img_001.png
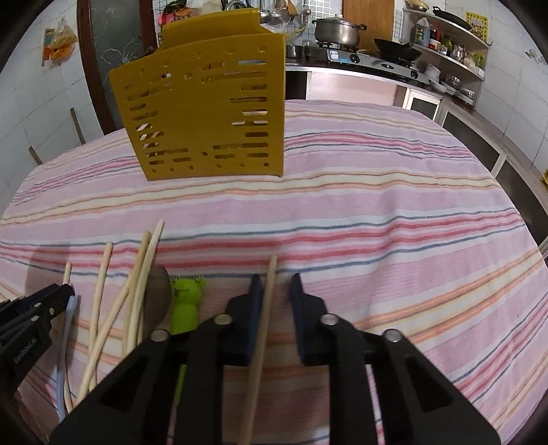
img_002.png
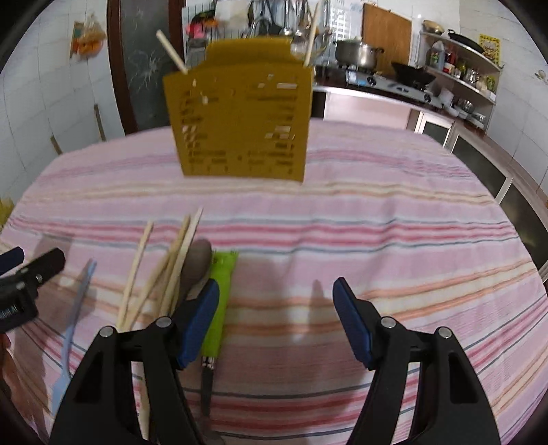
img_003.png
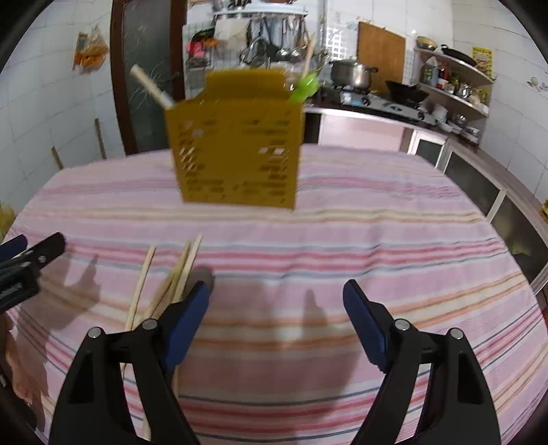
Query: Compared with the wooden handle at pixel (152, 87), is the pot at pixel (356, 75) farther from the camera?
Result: yes
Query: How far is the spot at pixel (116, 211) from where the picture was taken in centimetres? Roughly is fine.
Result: I'd say 24 cm.
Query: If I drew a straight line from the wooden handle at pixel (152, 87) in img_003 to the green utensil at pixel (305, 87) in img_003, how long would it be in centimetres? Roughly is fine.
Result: Roughly 16 cm.
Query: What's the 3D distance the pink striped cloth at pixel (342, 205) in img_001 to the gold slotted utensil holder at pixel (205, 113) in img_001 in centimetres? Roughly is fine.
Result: approx 14 cm
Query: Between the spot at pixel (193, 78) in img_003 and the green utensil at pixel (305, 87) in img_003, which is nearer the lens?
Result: It looks like the green utensil at pixel (305, 87) in img_003 is nearer.
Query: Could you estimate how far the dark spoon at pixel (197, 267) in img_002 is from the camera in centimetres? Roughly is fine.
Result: The dark spoon at pixel (197, 267) in img_002 sits about 14 cm away.
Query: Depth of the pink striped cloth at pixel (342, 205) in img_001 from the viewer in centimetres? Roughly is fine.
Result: Maybe 17 cm.
